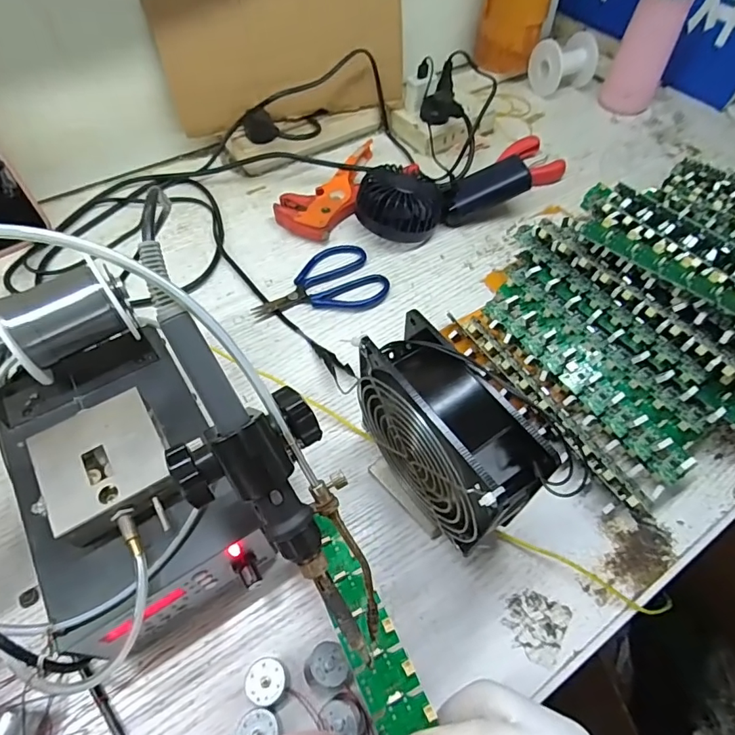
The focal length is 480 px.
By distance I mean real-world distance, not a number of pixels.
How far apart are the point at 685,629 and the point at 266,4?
1.059m

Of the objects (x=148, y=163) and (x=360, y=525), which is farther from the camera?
(x=148, y=163)

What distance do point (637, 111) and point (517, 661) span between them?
2.154ft

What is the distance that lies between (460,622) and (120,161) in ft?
1.889

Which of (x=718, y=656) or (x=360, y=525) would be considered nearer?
(x=360, y=525)

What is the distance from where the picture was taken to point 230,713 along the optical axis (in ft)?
0.898

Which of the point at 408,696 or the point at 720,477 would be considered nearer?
the point at 408,696

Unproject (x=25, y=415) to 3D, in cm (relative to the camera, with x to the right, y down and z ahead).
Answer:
(-21.8, 3.0, 30.3)

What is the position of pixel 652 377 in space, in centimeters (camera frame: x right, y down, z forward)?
(21.8, 0.7, 36.3)

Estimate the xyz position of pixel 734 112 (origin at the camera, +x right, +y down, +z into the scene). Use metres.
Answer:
(0.471, -0.328, 0.612)

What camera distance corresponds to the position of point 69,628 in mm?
236

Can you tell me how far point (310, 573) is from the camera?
0.214m

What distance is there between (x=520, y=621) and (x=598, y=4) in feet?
2.666

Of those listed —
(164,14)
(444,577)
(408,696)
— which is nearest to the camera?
(408,696)

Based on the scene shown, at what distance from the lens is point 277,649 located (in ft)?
0.963

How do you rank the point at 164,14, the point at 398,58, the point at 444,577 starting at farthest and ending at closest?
1. the point at 398,58
2. the point at 164,14
3. the point at 444,577

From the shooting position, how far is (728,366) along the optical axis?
33.6 cm

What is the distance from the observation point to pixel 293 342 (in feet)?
1.392

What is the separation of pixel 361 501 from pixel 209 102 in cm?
46.5

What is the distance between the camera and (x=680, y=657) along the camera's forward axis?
77.8 cm

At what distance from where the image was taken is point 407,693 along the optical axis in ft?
0.818

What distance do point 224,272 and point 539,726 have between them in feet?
1.383

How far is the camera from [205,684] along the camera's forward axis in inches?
11.18
